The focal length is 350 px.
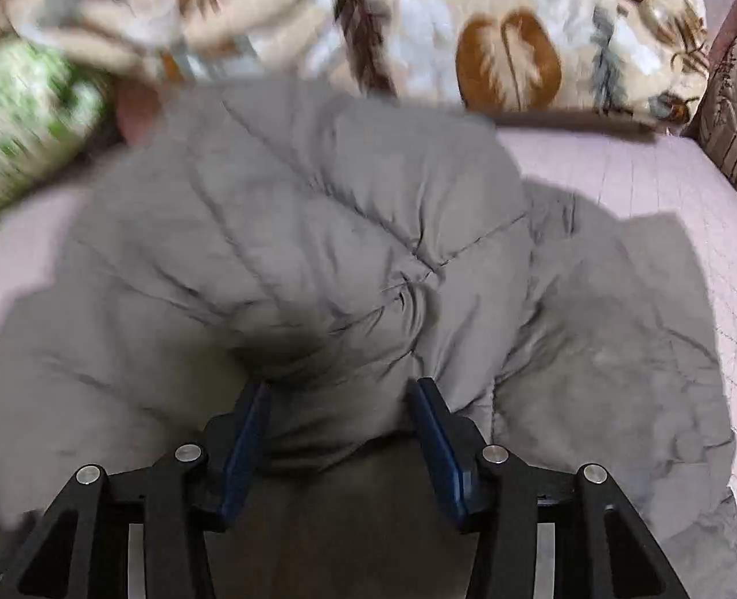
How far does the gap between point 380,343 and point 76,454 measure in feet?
0.478

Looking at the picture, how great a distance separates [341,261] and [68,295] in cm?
15.1

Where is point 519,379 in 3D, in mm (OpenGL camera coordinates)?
(58, -30, -124)

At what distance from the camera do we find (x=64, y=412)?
115mm

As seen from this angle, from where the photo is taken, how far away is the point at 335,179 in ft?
0.478

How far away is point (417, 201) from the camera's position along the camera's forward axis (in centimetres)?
13.9

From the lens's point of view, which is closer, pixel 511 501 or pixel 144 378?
pixel 511 501

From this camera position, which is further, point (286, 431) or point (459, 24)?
point (459, 24)

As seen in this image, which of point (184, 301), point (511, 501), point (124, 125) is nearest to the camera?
point (511, 501)

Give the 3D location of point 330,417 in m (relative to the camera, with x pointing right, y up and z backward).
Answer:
(-0.012, -0.040, -0.114)

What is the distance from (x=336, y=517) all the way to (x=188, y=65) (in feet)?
1.203

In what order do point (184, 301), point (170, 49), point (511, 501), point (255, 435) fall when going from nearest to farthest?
point (511, 501) < point (255, 435) < point (184, 301) < point (170, 49)

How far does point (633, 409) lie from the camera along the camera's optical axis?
96 mm

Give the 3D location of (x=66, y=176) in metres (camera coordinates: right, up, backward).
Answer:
(-0.436, 0.180, -0.349)

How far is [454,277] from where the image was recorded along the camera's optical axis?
0.425ft

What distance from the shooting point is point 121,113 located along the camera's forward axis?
311mm

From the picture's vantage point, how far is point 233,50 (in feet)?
0.833

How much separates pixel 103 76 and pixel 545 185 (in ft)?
1.547

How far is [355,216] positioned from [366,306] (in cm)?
3.8

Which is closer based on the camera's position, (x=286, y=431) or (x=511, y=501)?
(x=511, y=501)

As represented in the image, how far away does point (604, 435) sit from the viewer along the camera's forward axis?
0.310 feet

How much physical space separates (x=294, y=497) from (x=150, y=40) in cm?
38.5

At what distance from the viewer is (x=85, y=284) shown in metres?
0.140
